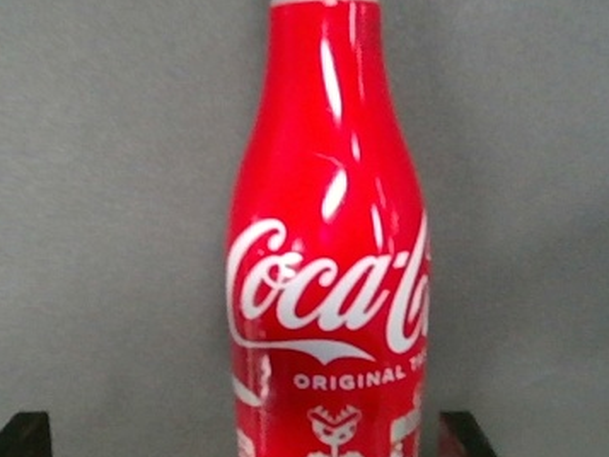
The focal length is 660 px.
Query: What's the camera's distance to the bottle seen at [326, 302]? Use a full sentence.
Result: From where the picture was taken, the bottle seen at [326, 302] is about 0.141 meters away.
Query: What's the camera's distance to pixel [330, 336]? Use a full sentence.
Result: From where the picture was taken, pixel [330, 336] is about 0.143 meters away.
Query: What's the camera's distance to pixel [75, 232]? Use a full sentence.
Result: From where the picture was taken, pixel [75, 232] is about 0.197 meters away.
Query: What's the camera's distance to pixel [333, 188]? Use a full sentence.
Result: From where the picture was taken, pixel [333, 188] is about 0.141 meters away.
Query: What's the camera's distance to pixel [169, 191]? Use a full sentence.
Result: From where the picture was taken, pixel [169, 191] is about 0.193 meters away.
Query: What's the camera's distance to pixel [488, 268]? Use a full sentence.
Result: From where the picture was taken, pixel [488, 268] is about 0.193 meters away.
